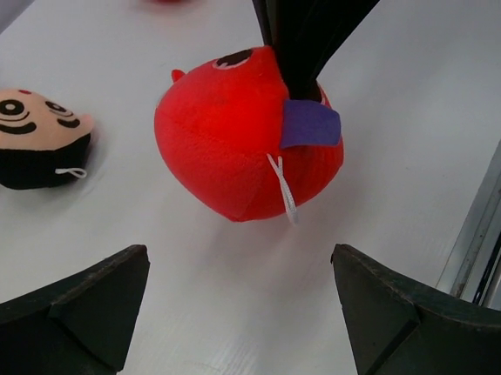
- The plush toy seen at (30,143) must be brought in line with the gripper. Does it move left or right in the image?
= right
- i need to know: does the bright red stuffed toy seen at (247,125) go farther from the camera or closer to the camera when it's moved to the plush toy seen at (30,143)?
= farther
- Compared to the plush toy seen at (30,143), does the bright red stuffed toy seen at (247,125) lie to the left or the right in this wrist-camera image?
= right
